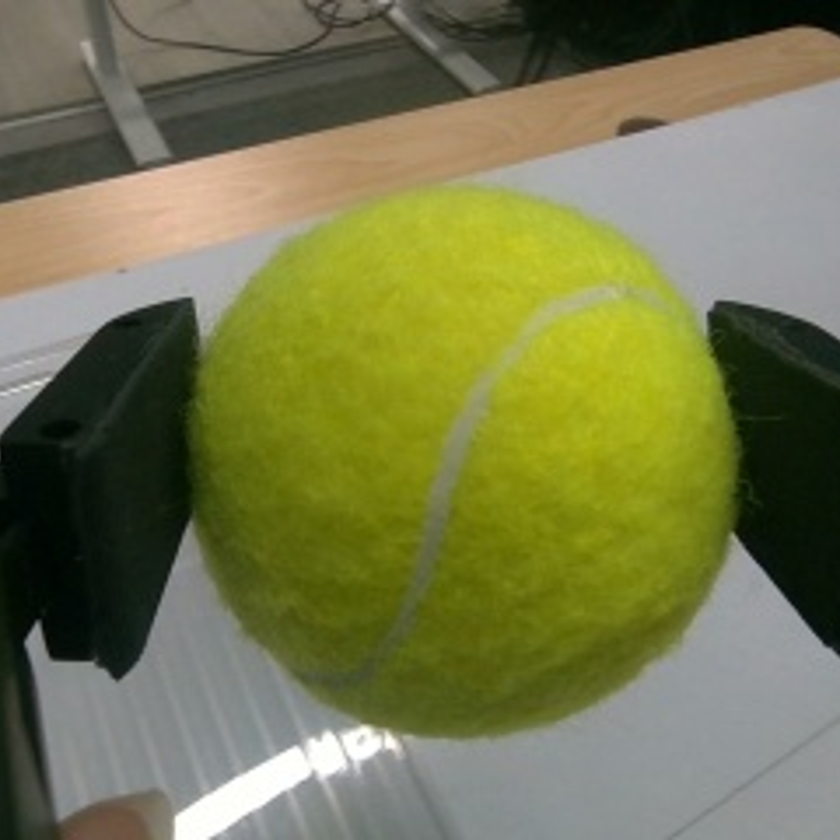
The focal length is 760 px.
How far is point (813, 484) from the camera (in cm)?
8.6
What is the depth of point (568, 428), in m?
0.077
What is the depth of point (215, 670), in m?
0.236
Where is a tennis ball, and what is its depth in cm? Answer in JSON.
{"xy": [467, 446], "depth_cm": 7.6}
